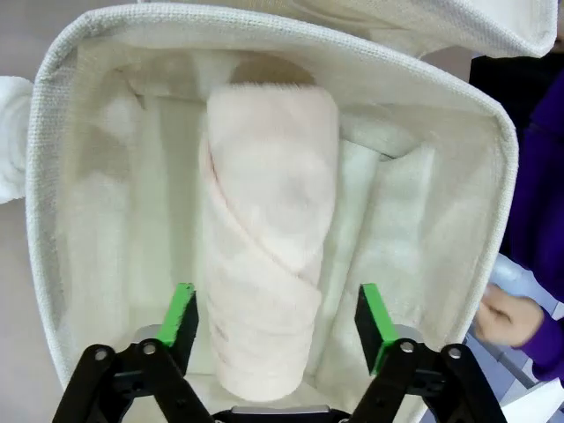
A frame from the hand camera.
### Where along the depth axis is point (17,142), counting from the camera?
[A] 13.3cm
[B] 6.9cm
[A] 13.3cm

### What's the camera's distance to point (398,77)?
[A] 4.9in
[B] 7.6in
[A] 4.9in

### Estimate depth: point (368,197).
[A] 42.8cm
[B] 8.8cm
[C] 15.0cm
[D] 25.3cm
[D] 25.3cm

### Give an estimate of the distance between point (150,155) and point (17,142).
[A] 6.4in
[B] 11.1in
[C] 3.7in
[C] 3.7in

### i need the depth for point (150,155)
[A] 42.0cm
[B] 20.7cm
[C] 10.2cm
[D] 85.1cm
[B] 20.7cm

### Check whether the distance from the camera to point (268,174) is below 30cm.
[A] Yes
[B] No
[A] Yes

